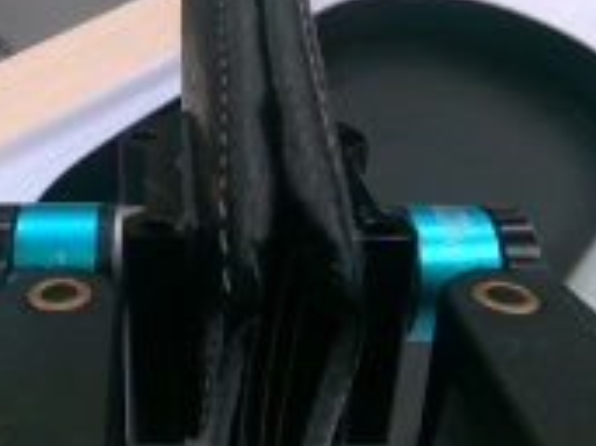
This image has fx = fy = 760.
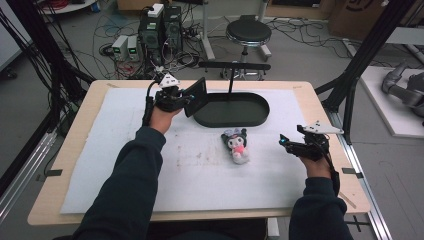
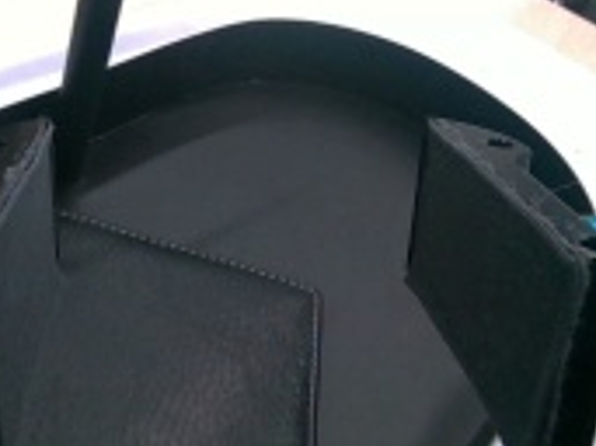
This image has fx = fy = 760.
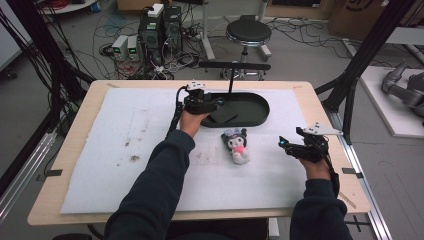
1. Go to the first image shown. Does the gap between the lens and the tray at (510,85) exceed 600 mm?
No.
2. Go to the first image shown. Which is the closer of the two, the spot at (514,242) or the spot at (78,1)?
spot at (514,242)
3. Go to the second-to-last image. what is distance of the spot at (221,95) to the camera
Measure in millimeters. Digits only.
290
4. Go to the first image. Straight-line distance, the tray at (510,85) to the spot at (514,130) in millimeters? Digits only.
29
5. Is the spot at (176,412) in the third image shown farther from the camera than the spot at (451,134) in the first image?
No.
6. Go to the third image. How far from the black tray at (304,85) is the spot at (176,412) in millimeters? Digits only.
173
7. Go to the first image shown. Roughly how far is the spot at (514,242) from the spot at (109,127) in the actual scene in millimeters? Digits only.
267
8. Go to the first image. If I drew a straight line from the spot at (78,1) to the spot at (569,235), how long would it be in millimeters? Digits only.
1456
